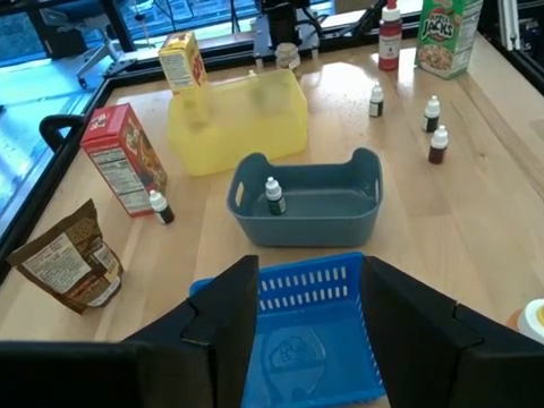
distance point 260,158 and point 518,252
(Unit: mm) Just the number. 281
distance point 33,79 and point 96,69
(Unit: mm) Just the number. 658
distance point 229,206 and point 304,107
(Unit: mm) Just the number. 180
